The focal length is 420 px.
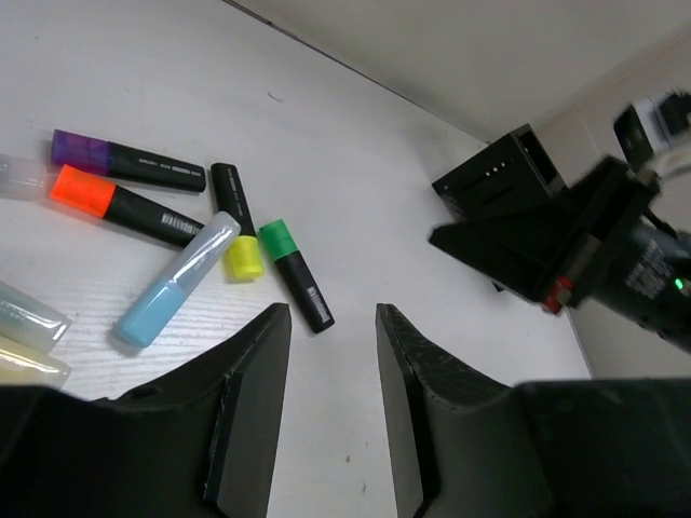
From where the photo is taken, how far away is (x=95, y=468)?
1.67 inches

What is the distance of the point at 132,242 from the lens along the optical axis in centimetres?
29.4

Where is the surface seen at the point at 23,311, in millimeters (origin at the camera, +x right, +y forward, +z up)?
(-176, 226, -25)

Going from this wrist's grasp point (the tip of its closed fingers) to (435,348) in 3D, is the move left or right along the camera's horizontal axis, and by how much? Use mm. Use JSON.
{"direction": "right", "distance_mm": 27}

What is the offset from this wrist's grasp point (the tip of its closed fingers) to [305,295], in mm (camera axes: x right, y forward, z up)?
(-31, 211, -9)

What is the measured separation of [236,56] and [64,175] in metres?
0.254

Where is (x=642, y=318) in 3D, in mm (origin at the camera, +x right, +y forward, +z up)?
(176, 249, -32)

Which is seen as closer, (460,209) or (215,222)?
(215,222)

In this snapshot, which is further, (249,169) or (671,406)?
(249,169)

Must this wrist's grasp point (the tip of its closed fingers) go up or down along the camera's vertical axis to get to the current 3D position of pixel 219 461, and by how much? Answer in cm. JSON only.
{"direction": "down", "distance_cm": 1.7}

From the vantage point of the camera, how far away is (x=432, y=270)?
528 millimetres

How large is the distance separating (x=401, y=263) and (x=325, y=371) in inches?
7.04

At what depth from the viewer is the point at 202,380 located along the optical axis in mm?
80

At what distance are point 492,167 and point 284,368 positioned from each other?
49.9 cm

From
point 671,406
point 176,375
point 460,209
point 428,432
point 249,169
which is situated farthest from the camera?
point 460,209

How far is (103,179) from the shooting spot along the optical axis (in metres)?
0.285

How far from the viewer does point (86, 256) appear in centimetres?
27.1

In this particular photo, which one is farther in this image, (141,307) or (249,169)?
(249,169)

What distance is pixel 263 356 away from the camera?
104 mm

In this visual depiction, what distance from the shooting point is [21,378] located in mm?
216

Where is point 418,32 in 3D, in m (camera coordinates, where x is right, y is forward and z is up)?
(0.099, 0.597, 0.331)

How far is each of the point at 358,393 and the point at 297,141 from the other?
0.269 metres

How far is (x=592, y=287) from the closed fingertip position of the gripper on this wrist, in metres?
0.169

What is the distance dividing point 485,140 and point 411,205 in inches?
16.76

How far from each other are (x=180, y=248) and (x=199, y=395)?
270mm

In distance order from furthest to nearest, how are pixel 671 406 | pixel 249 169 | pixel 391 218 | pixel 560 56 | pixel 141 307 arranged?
pixel 560 56
pixel 391 218
pixel 249 169
pixel 141 307
pixel 671 406

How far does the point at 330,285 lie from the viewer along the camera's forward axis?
0.404m
